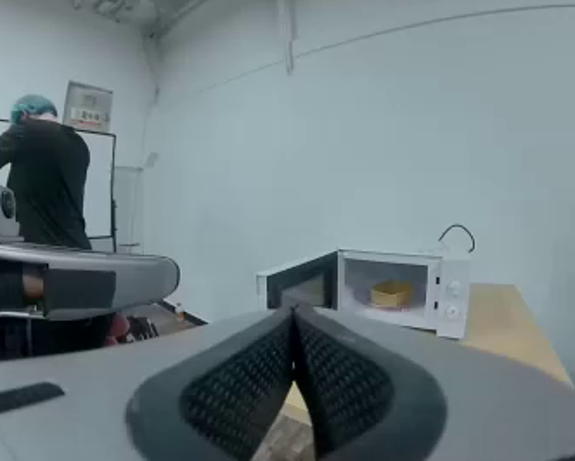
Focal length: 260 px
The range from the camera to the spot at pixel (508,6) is 73.5cm.
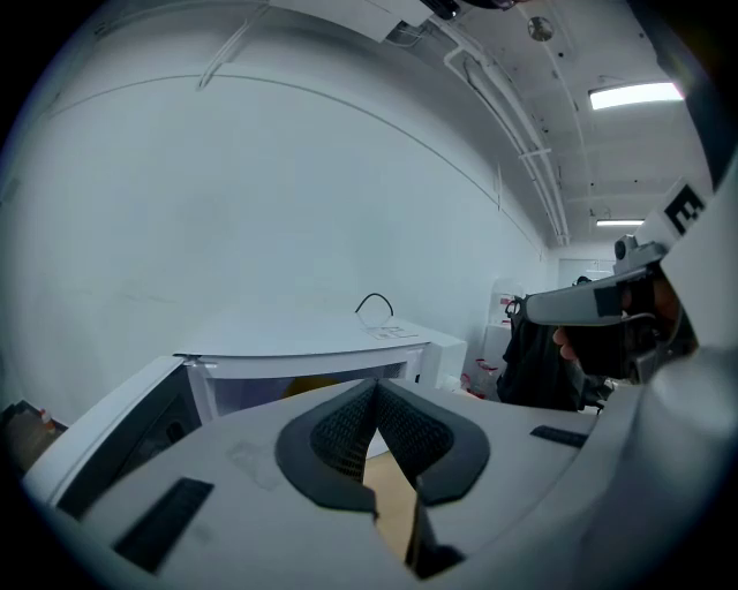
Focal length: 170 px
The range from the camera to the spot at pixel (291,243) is 66.3cm.
